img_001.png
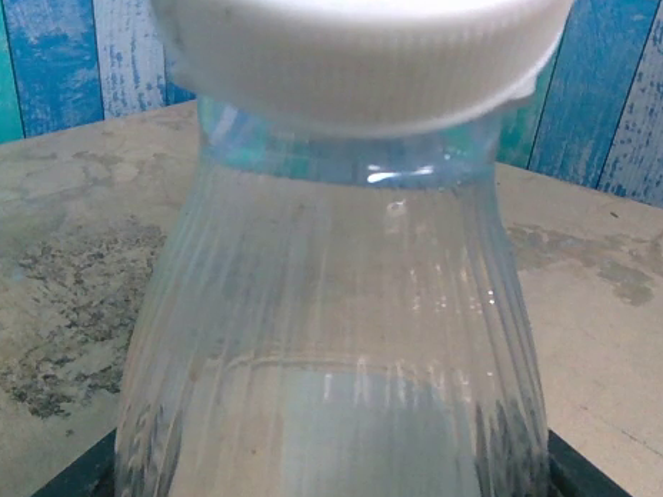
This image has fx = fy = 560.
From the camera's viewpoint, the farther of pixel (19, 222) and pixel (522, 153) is pixel (522, 153).
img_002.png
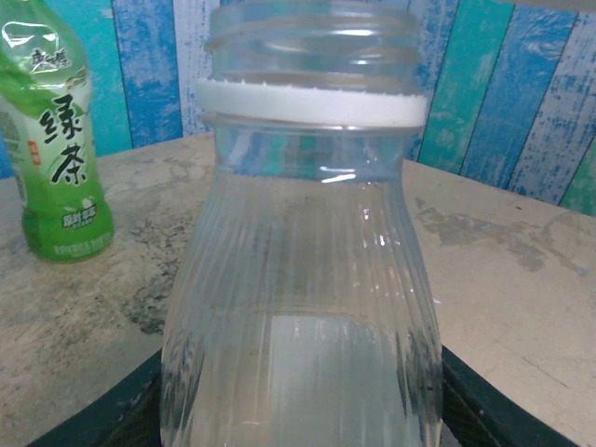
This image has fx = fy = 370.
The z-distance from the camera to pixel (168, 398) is 7 cm.
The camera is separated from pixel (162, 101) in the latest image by 58 cm.
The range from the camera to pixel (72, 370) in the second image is 22 cm.
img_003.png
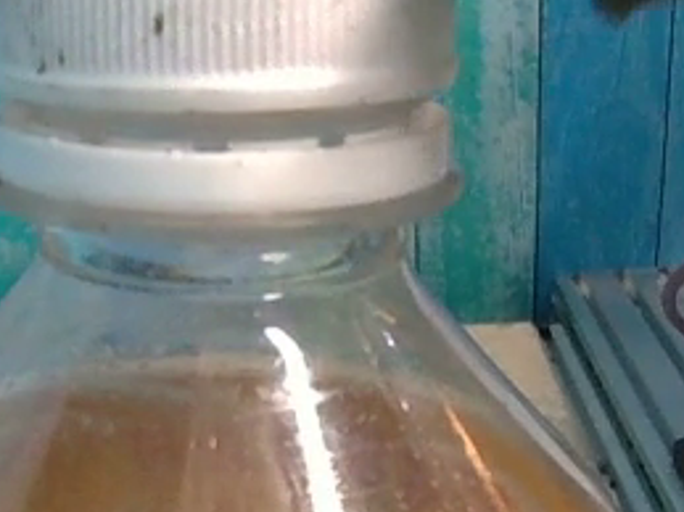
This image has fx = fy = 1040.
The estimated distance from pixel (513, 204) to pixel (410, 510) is 66 cm.
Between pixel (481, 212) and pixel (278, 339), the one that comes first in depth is pixel (278, 339).
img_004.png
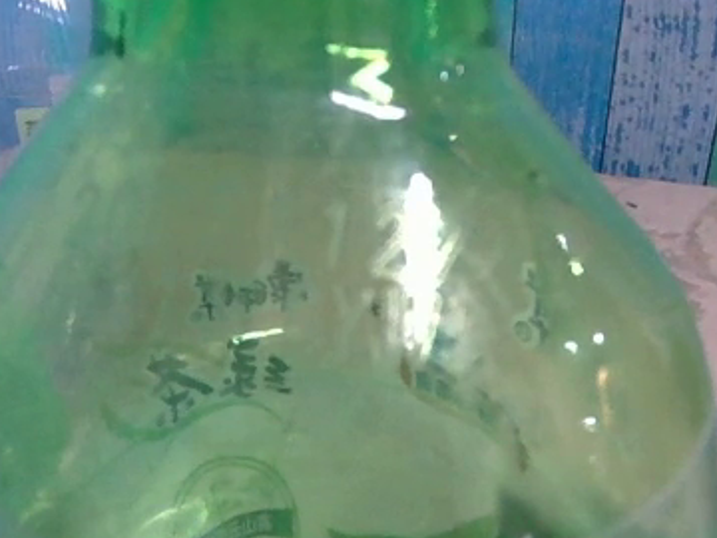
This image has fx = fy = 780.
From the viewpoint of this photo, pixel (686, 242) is 49 cm away.
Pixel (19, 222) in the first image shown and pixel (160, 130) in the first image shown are 23 cm apart.
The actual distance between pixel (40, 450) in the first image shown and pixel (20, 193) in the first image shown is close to 27 cm.
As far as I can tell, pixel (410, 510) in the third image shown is 6 cm from the camera.
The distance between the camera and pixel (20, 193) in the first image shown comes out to 43 cm.
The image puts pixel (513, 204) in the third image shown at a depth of 71 cm.
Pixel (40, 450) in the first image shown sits 23 cm from the camera.
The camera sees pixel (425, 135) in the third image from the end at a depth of 67 cm.
